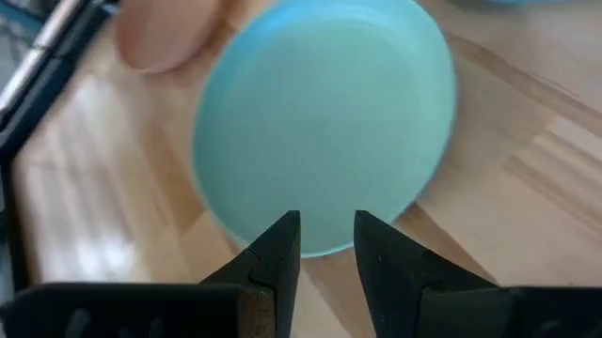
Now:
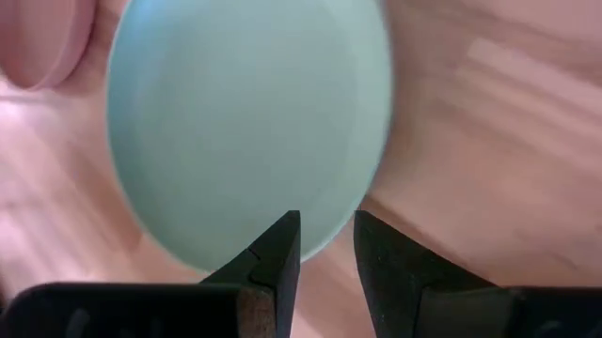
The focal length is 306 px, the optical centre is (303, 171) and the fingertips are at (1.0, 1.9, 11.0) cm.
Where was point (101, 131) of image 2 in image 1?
[188, 118]
